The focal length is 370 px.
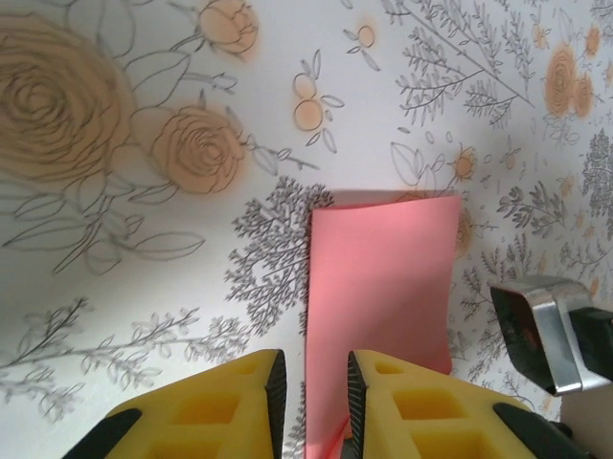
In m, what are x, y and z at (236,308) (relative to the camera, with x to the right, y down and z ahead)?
(-0.026, 0.028, 0.132)

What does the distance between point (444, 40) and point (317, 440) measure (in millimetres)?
193

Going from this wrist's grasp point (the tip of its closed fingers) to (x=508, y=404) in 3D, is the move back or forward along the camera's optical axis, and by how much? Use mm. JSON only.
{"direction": "back", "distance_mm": 30}

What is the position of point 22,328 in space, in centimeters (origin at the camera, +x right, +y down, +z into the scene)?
(-7.4, 2.6, 9.6)

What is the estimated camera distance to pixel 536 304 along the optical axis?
0.142 m

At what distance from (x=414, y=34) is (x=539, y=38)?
118 millimetres

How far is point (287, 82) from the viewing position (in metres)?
0.130

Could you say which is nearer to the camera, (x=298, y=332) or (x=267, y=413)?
(x=267, y=413)

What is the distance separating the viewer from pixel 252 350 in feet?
0.454

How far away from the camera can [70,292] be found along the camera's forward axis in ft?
0.330

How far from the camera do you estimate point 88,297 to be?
104 mm

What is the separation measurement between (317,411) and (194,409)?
104mm

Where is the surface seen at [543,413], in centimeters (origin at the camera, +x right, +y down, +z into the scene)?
(20.8, 16.3, 32.8)

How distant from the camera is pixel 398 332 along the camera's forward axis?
0.186 metres

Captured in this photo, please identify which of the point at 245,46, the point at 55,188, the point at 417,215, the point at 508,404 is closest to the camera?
the point at 508,404

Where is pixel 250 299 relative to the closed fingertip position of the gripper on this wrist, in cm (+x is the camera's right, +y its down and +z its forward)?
(-2.3, -0.9, 4.1)

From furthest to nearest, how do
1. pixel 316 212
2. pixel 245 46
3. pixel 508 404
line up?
pixel 316 212 > pixel 245 46 > pixel 508 404

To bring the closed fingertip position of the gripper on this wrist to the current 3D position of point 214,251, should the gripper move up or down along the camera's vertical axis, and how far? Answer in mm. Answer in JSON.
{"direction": "up", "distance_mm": 27}

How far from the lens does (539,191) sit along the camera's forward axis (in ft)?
0.840

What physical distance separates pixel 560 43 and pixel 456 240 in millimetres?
157

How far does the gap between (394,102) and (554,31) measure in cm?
15.5

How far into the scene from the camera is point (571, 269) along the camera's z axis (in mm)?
313

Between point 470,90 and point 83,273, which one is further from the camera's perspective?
point 470,90

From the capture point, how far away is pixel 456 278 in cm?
21.1

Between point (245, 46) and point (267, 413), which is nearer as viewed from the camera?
point (267, 413)

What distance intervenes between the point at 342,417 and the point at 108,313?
11.6 centimetres

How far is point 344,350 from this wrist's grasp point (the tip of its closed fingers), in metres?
0.075
